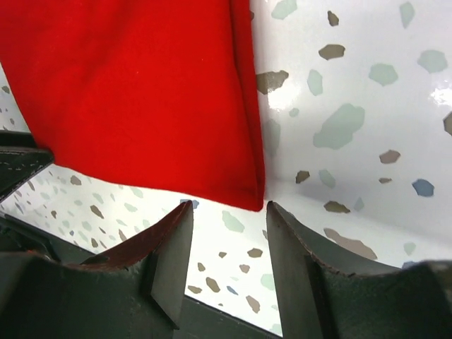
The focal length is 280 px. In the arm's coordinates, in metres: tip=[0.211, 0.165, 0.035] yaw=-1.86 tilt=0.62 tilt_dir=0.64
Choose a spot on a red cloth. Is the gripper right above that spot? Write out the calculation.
Red cloth: pixel (137, 88)
Where the gripper would land: (244, 190)
Offset right in the image ≈ -0.073 m
Offset up in the image ≈ 0.051 m
Image right, in the arm's axes = (cos(yaw), sin(yaw)) = (cos(-1.86), sin(-1.86)) = (-0.285, -0.958)
Image up, in the arm's axes = (-sin(yaw), cos(yaw)) = (0.958, -0.285)
Move = offset right × image right + offset up × image up = -0.073 × (-0.285, -0.958) + 0.051 × (0.958, -0.285) = (0.070, 0.055) m
Goal = tip + move = (0.211, 0.165) + (0.070, 0.055) = (0.281, 0.220) m
Length of the move = √(0.070² + 0.055²) = 0.089 m
Lined up (within 0.02 m)? 0.089 ≥ 0.02, so no
